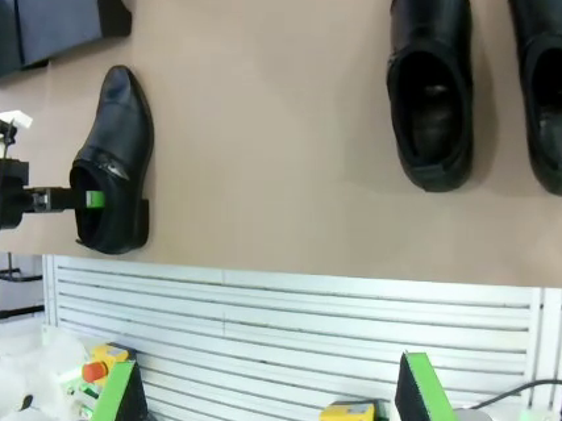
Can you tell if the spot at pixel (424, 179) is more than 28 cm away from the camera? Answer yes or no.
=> Yes
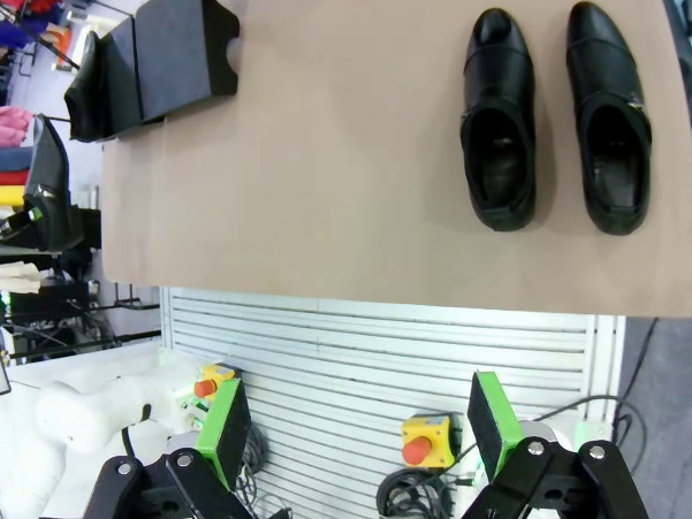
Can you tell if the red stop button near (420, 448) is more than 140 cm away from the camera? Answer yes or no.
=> No
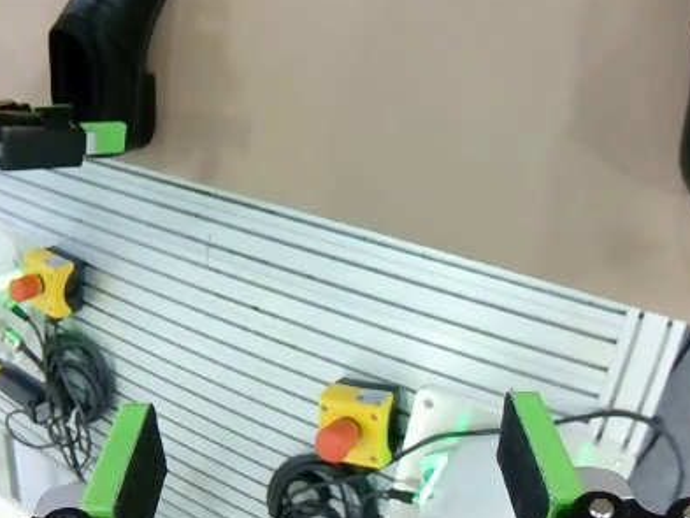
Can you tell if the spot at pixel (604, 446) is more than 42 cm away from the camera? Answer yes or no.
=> Yes
